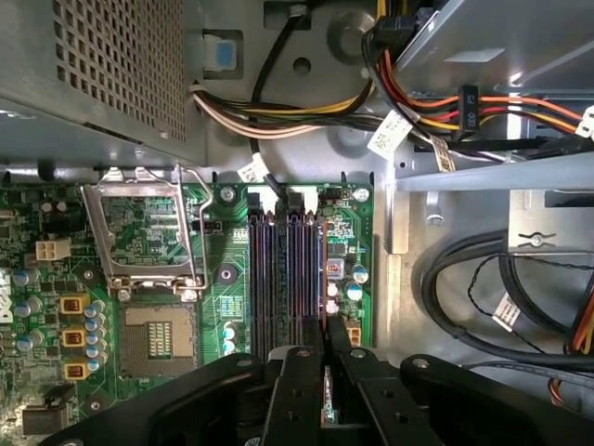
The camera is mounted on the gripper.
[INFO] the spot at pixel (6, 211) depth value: 193 mm
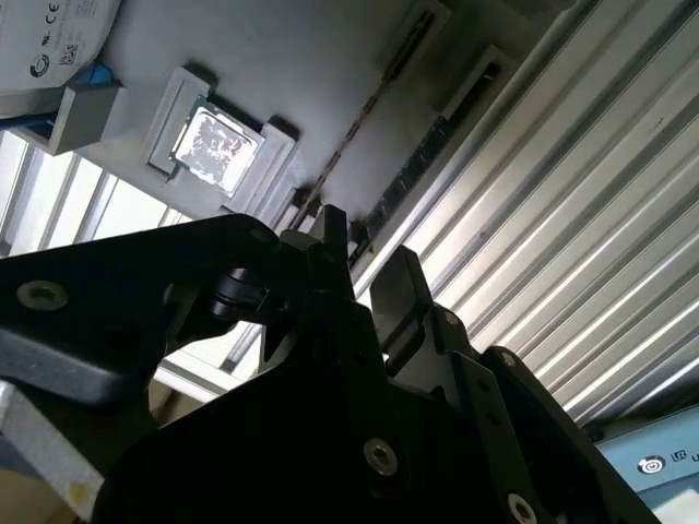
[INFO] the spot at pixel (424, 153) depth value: 219 mm
